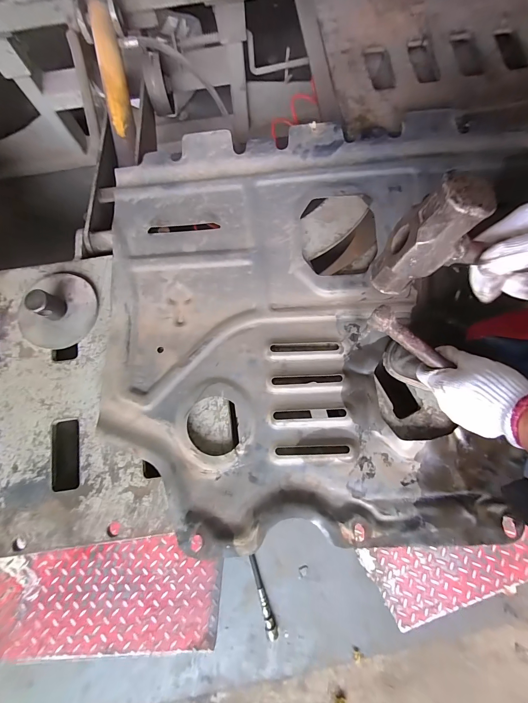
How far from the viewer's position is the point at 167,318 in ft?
1.74

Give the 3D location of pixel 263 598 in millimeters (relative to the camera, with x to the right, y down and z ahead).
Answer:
(-2, 752, 903)

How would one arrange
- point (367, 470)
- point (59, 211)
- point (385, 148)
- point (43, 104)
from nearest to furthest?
1. point (367, 470)
2. point (385, 148)
3. point (43, 104)
4. point (59, 211)

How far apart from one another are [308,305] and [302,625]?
998 millimetres

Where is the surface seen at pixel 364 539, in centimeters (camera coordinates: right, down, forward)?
(14.8, 27.8, 43.7)

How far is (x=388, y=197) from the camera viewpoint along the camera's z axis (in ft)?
1.79

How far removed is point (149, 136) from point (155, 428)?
0.86 metres

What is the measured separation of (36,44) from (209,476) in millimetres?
1324

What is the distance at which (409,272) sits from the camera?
284 mm

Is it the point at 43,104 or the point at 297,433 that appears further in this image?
the point at 43,104

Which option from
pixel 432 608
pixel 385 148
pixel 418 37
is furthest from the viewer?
pixel 432 608

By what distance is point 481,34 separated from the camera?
67.7 cm

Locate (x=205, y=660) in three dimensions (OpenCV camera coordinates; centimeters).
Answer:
(-17.5, 92.1, 88.4)

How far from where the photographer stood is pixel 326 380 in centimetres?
49.2

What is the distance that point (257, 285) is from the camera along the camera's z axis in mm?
529

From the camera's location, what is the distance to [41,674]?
3.087ft

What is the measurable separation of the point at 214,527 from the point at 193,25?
1751mm

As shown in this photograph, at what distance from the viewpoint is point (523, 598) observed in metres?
0.95

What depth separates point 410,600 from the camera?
89.6 cm

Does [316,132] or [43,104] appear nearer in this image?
[316,132]

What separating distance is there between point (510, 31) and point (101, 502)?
4.232 ft

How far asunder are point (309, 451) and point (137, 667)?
103.1 centimetres

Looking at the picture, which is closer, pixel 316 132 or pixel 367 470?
pixel 367 470
